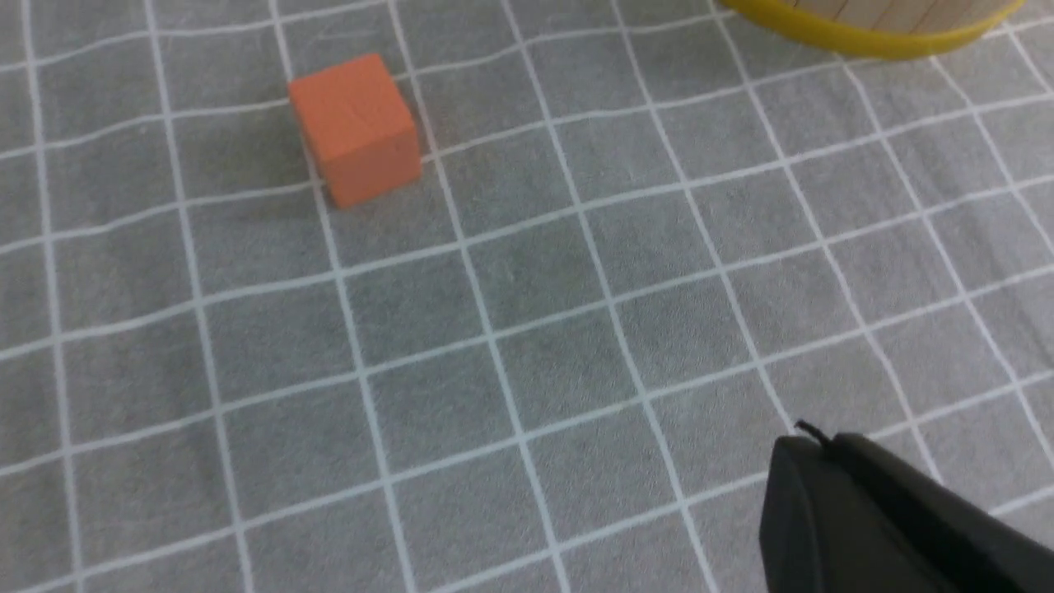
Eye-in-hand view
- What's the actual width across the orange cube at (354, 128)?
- About 38 mm across.
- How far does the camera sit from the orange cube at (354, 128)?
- That's 262 mm.
